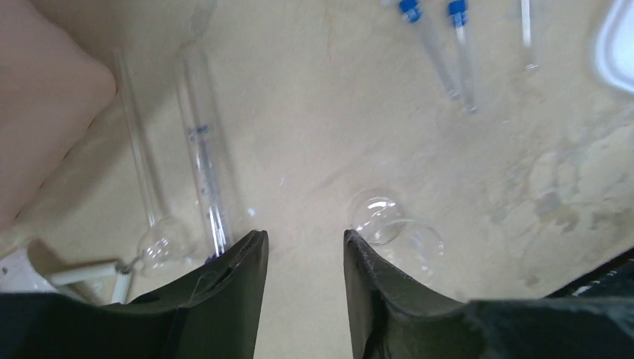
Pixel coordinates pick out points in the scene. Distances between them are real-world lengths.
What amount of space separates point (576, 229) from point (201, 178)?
1.110 feet

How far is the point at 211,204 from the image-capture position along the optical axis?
0.875 feet

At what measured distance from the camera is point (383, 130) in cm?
26.0

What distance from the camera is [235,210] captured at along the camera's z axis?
270 mm

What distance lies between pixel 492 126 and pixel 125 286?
1.120 feet

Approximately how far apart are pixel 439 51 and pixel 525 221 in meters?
0.17

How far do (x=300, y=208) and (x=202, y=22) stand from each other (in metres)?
0.16

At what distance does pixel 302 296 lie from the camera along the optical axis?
0.29m

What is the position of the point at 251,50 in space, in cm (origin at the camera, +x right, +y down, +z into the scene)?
(-5.2, -9.8, 23.9)

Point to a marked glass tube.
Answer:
(203, 149)

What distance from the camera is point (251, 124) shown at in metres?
0.25

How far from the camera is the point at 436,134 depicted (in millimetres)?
264

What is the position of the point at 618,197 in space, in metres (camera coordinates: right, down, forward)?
(0.269, 0.014, 0.288)

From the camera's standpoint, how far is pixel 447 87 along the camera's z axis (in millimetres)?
254

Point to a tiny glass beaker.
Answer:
(377, 218)

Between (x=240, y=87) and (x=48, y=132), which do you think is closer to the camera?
(x=48, y=132)

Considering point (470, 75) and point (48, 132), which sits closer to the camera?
point (48, 132)

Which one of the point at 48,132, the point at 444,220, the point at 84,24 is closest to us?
the point at 48,132

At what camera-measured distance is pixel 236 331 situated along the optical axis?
0.292ft
